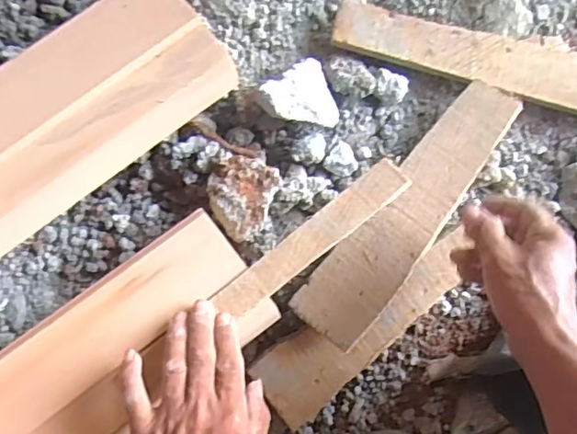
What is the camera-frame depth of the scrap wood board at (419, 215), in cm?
48.6
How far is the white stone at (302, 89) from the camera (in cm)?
48.4
